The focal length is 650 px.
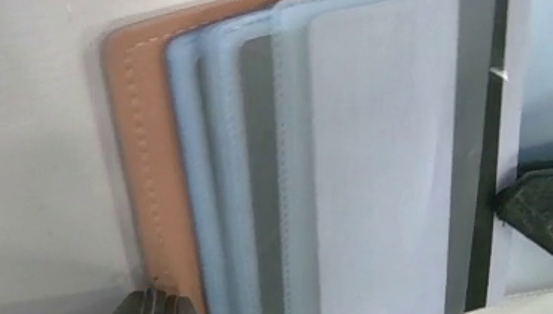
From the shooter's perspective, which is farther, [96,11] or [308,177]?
[308,177]

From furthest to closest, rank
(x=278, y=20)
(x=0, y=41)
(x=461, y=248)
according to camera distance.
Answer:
(x=461, y=248), (x=278, y=20), (x=0, y=41)

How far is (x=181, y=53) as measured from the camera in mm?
126

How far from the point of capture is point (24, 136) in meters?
0.118

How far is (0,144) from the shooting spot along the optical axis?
0.380 feet

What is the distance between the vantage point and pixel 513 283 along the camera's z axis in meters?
0.189

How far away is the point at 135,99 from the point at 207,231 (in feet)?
0.110

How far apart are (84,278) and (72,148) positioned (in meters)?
0.030

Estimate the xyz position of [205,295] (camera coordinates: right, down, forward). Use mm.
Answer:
(-17, 32, 148)

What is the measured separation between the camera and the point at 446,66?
0.501 ft

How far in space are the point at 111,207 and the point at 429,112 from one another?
75 millimetres

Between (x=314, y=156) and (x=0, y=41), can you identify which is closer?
(x=0, y=41)

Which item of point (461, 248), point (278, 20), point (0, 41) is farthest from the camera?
point (461, 248)

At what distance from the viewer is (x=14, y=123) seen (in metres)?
0.116

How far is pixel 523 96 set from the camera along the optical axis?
166 millimetres

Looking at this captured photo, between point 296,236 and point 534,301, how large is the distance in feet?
0.444

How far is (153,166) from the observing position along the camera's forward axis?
0.434 feet

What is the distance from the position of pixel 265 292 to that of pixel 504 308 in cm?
12.1

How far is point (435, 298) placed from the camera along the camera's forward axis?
0.178 m

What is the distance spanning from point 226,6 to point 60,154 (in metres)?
0.043

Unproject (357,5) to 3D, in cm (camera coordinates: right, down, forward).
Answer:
(1.6, -3.0, 13.8)

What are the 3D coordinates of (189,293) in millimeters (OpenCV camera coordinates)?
(-20, 31, 146)

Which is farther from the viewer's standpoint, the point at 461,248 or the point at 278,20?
the point at 461,248
